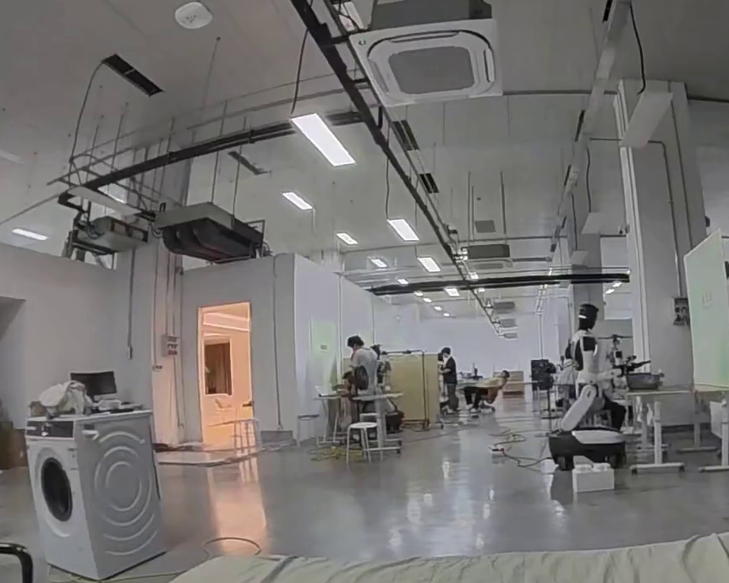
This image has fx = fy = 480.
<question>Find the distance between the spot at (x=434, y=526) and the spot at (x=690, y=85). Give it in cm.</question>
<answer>roughly 691.5 cm</answer>
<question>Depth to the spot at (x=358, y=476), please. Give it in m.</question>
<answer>roughly 4.731 m</answer>
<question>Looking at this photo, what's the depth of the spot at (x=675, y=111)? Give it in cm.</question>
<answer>roughly 580.5 cm</answer>
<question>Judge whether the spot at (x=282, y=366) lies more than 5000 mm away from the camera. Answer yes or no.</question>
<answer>yes</answer>
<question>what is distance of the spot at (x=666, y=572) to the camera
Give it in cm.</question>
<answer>roughly 75.4 cm</answer>
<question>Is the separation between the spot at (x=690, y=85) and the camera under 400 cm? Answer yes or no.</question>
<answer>no</answer>
